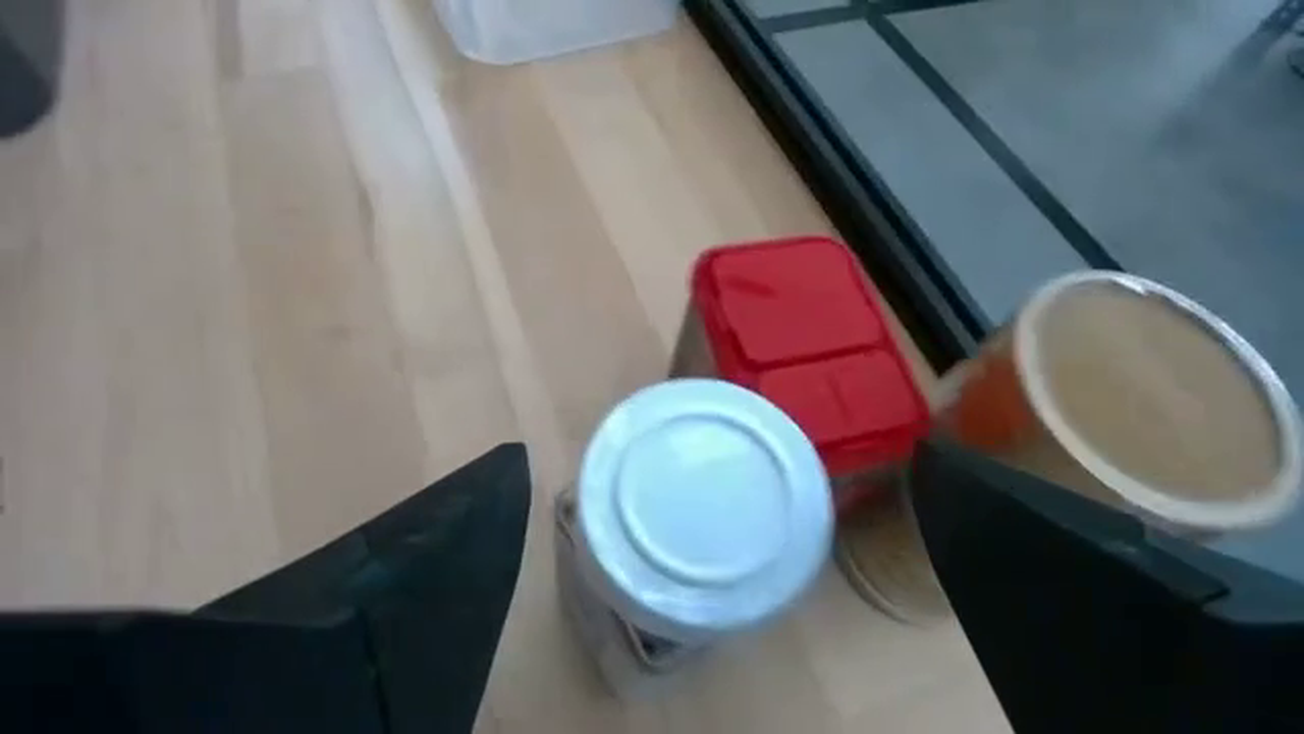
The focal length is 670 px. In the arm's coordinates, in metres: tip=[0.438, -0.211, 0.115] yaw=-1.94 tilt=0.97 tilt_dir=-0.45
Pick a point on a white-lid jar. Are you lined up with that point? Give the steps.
White-lid jar: at (703, 500)
Where the gripper would land if lowered straight down: (713, 490)
Gap right in the image ≈ -0.002 m
Gap up in the image ≈ -0.002 m
Image right, in the arm's axes = (cos(yaw), sin(yaw)) = (cos(-1.94), sin(-1.94)) = (-0.361, -0.933)
Image up, in the arm's axes = (-sin(yaw), cos(yaw)) = (0.933, -0.361)
Move = gap right × image right + gap up × image up = -0.002 × (-0.361, -0.933) + (-0.002) × (0.933, -0.361) = (-0.001, 0.003) m
Goal = tip + move = (0.438, -0.211) + (-0.001, 0.003) = (0.437, -0.208) m
Distance to move = √((-0.001)² + 0.003²) = 0.003 m
Lined up (within 0.02 m)? 0.003 < 0.02, so yes
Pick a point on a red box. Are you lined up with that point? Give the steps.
Red box: at (805, 378)
Where the gripper would land if lowered straight down: (713, 490)
Gap right in the image ≈ 0.028 m
Gap up in the image ≈ 0.041 m
Image right, in the arm's axes = (cos(yaw), sin(yaw)) = (cos(-1.94), sin(-1.94)) = (-0.361, -0.933)
Image up, in the arm's axes = (-sin(yaw), cos(yaw)) = (0.933, -0.361)
Move = gap right × image right + gap up × image up = 0.028 × (-0.361, -0.933) + 0.041 × (0.933, -0.361) = (0.028, -0.041) m
Goal = tip + move = (0.438, -0.211) + (0.028, -0.041) = (0.466, -0.252) m
Distance to move = √(0.028² + (-0.041)²) = 0.050 m
Lined up (within 0.02 m)? 0.050 ≥ 0.02, so no
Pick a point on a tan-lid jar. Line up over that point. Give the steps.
Tan-lid jar: at (1142, 388)
Where the gripper would land if lowered straight down: (713, 490)
Gap right in the image ≈ 0.090 m
Gap up in the image ≈ 0.026 m
Image right, in the arm's axes = (cos(yaw), sin(yaw)) = (cos(-1.94), sin(-1.94)) = (-0.361, -0.933)
Image up, in the arm's axes = (-sin(yaw), cos(yaw)) = (0.933, -0.361)
Move = gap right × image right + gap up × image up = 0.090 × (-0.361, -0.933) + 0.026 × (0.933, -0.361) = (-0.008, -0.093) m
Goal = tip + move = (0.438, -0.211) + (-0.008, -0.093) = (0.430, -0.304) m
Distance to move = √((-0.008)² + (-0.093)²) = 0.093 m
Already lined up (within 0.02 m)? 0.093 ≥ 0.02, so no
